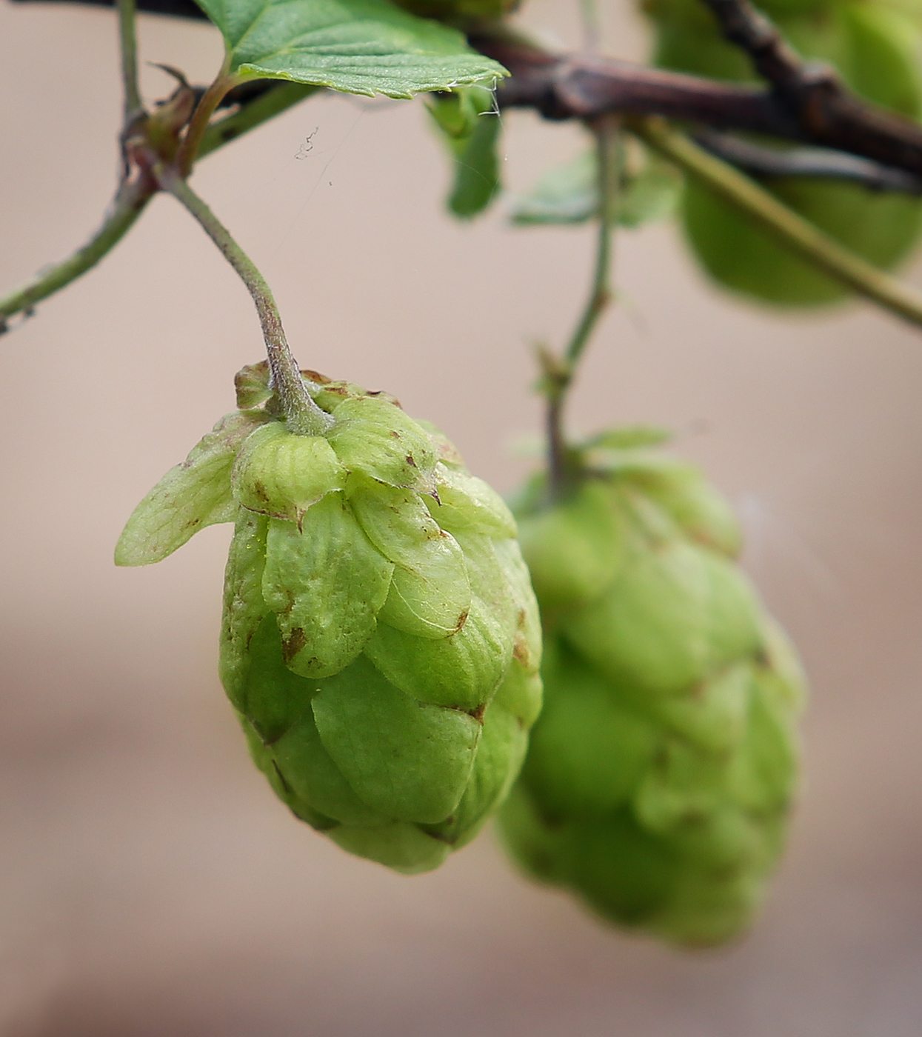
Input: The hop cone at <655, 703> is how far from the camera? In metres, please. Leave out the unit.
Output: 0.109
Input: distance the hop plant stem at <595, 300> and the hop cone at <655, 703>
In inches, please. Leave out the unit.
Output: 1.1
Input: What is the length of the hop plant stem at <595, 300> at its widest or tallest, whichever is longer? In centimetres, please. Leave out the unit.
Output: 2.7
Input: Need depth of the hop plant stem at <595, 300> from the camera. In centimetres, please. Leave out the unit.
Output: 11.3
